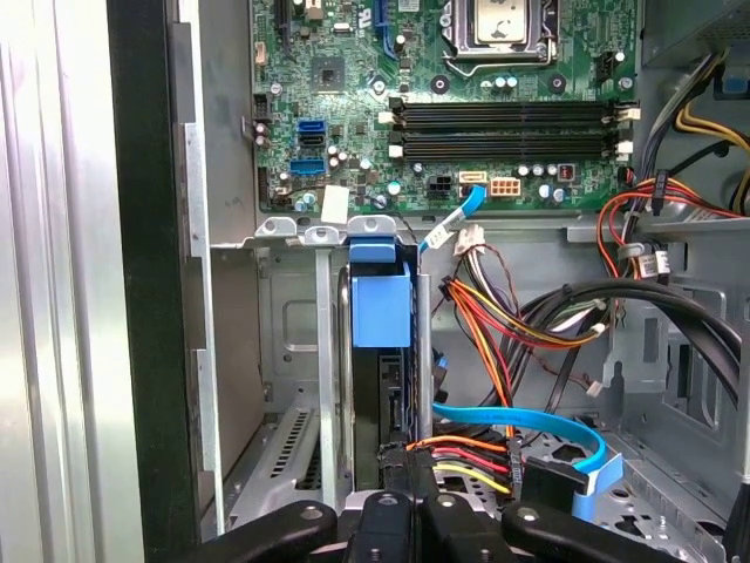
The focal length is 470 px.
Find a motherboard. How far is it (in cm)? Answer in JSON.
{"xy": [404, 102], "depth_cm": 29.9}
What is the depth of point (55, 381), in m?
0.34
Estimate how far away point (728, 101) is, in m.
0.30
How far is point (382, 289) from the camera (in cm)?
16.9
